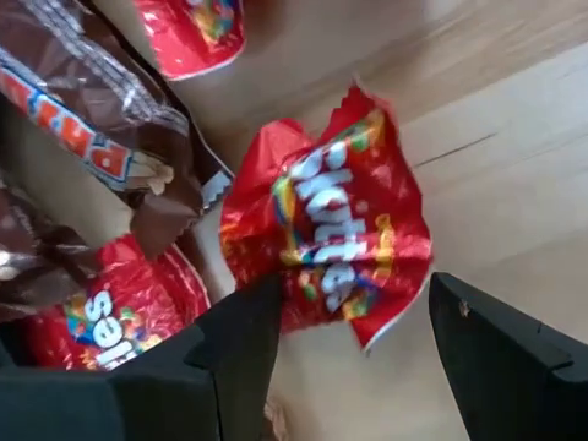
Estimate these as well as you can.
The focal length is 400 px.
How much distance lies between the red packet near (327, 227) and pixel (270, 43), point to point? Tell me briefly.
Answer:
Just about 5.2 cm.
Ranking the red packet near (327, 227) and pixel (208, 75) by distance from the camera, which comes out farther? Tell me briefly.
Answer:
I'd go with pixel (208, 75).
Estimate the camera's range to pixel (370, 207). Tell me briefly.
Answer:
About 8.9 cm.
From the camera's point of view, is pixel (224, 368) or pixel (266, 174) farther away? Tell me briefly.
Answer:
Pixel (266, 174) is further.
